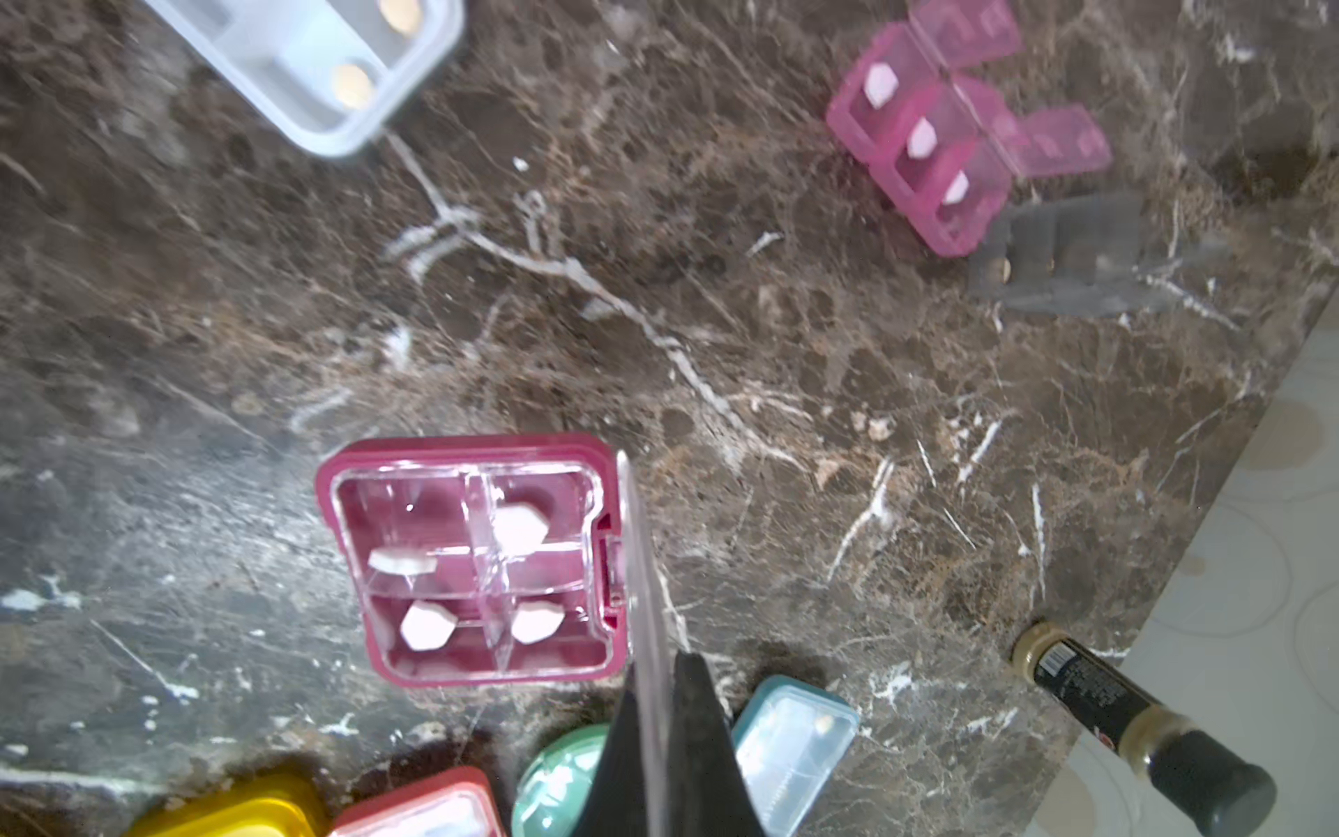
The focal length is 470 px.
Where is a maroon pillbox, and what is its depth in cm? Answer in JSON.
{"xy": [470, 558], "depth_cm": 11.5}
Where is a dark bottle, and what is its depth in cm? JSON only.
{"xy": [1130, 725], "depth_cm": 25.3}
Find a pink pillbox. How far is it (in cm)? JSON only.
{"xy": [921, 144], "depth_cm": 19.2}
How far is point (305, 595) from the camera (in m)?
0.18
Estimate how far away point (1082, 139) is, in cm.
16.6
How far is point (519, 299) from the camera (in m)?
0.18
